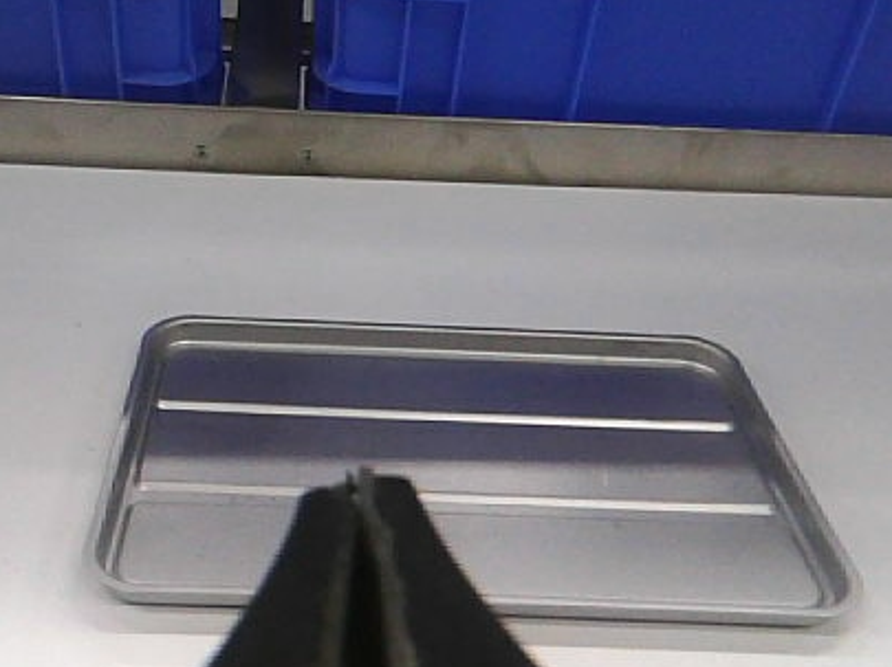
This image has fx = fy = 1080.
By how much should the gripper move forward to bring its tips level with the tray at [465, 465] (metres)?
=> Looking down the gripper's axis, the fingertips are behind the tray at [465, 465] by 0.234 metres.
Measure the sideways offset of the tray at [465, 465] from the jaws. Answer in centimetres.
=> Centering the tool tip on the tray at [465, 465] calls for a sideways translation of 4.0 centimetres to the right.
